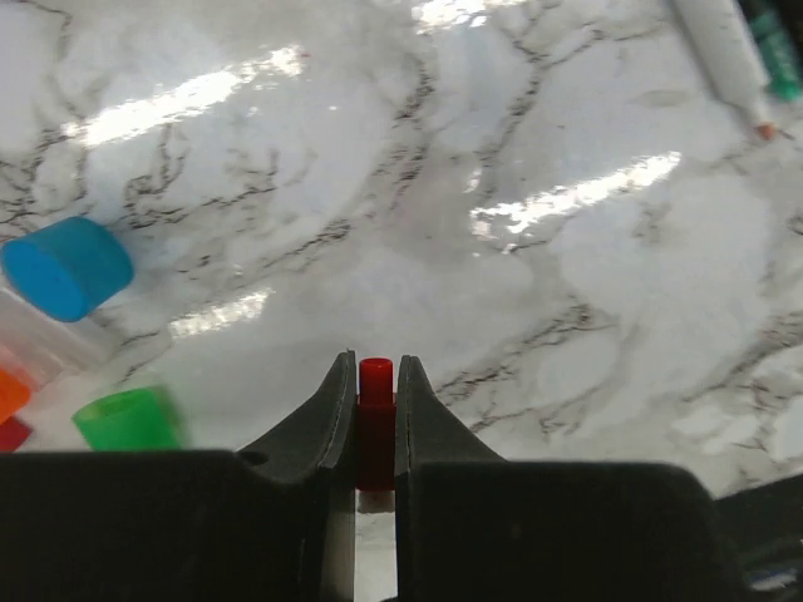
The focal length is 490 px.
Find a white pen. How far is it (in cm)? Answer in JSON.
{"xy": [718, 28], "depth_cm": 14.5}
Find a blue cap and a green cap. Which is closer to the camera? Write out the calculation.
Blue cap: at (68, 266), depth ≈ 13.3 cm
Green cap: at (129, 420), depth ≈ 16.8 cm
Comparison: 13.3 < 16.8
Closer to the camera: blue cap
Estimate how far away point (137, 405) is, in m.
0.17
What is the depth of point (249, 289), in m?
0.17
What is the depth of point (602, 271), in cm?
17.9
